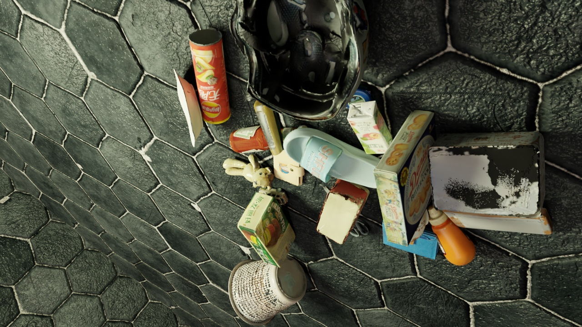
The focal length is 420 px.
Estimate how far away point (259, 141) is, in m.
0.959
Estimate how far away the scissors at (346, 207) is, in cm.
108.5
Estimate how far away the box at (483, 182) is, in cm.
75.9
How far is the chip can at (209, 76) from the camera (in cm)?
93.3
